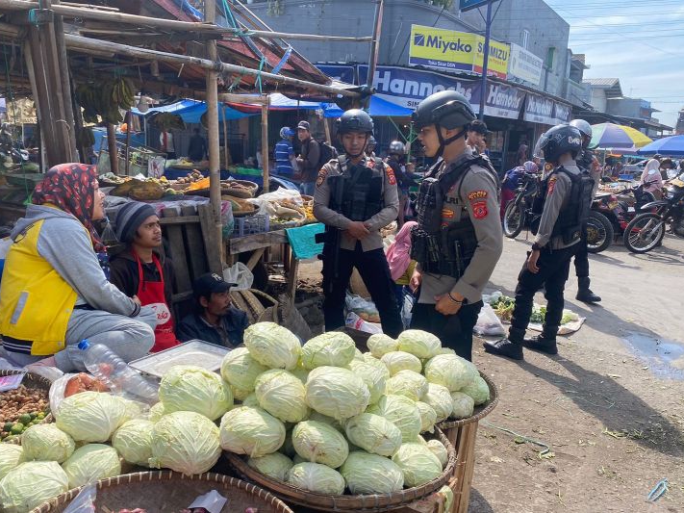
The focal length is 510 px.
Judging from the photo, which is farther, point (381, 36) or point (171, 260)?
point (381, 36)

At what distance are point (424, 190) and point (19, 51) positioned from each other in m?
5.04

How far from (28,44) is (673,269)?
10785 mm

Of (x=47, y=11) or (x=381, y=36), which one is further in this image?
(x=381, y=36)

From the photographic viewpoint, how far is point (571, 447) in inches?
154

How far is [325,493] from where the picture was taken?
1.76m

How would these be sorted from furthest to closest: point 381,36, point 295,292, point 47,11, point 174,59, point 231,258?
point 381,36
point 295,292
point 231,258
point 174,59
point 47,11

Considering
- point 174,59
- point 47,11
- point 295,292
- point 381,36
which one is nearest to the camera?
point 47,11

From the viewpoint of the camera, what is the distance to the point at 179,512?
1.81 meters

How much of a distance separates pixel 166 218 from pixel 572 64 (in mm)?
34080

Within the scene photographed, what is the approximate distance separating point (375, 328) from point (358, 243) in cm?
129

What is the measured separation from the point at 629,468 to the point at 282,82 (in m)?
4.88

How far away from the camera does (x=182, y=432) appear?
179 centimetres

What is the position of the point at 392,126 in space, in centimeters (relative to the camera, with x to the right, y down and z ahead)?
(150, -391, 1550)

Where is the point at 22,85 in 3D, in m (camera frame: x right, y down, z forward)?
(-4.58, -2.46, 7.20)

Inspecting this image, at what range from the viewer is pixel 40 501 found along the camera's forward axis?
170 centimetres

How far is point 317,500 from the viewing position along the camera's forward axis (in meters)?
1.75

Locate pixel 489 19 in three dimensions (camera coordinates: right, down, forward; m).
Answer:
(3.29, -5.31, 11.61)

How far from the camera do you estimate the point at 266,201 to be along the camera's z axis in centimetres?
602

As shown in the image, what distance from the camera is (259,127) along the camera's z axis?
16529 mm

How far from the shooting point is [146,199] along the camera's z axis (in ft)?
17.1

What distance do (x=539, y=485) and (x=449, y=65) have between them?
1419cm
